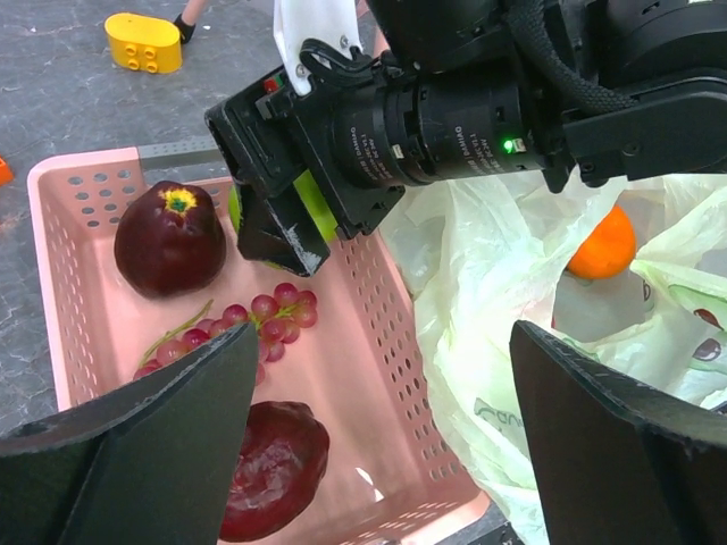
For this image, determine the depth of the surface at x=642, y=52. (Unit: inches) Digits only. 6.0
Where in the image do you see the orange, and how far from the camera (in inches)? x=603, y=244, 17.7 in
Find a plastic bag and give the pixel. x=469, y=267
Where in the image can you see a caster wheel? can't see any caster wheel
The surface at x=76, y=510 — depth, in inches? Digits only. 2.5
